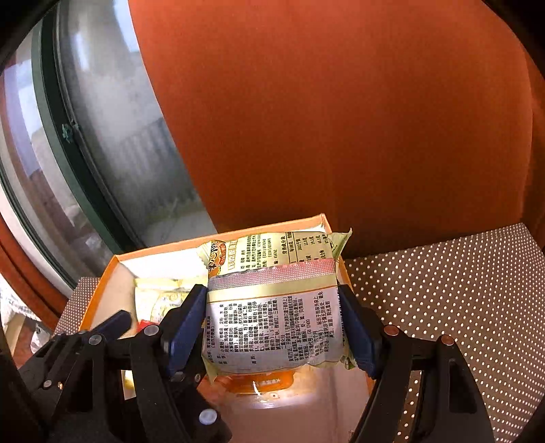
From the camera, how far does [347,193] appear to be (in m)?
0.224

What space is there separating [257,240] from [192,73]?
16.0 centimetres

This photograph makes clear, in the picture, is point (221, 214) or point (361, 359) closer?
point (361, 359)

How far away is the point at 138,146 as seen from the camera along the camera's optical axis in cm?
35.6

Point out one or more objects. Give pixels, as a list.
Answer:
- polka-dotted worktop (460, 290)

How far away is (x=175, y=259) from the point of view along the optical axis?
23.2cm

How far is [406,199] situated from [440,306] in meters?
0.142

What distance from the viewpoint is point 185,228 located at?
505 mm

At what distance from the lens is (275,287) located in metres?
0.096

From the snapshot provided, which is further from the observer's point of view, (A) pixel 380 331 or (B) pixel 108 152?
(B) pixel 108 152

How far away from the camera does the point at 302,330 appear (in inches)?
3.36

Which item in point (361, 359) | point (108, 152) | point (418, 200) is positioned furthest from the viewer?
point (108, 152)

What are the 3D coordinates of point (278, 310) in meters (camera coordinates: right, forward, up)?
(0.003, 0.091, -0.034)

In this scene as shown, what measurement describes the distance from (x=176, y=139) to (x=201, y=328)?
183mm

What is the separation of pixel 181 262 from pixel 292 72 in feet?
0.765

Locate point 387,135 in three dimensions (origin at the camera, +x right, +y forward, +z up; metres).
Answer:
(0.116, 0.172, 0.099)

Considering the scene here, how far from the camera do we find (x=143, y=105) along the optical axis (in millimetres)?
294

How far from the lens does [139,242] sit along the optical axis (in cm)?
53.9
